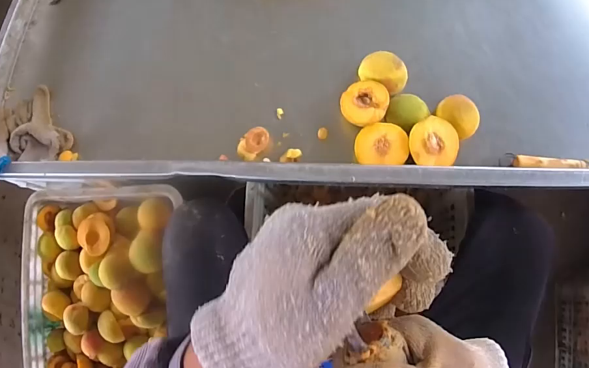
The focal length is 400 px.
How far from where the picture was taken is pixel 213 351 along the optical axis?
177 millimetres

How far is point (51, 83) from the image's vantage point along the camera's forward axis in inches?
23.14

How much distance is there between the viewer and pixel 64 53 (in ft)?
1.967

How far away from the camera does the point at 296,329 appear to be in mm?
159

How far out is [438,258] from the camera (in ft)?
0.606

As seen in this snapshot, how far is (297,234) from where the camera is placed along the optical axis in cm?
17.1

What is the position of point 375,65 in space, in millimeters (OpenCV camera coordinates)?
(107, -152, 495)

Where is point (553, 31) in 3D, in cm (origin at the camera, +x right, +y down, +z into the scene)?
(42.5, -23.7, 51.3)

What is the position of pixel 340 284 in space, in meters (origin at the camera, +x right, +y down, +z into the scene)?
(0.019, 0.041, 0.158)

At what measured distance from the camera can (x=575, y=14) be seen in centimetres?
51.6

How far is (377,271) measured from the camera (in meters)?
0.160

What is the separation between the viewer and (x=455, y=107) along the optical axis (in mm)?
472
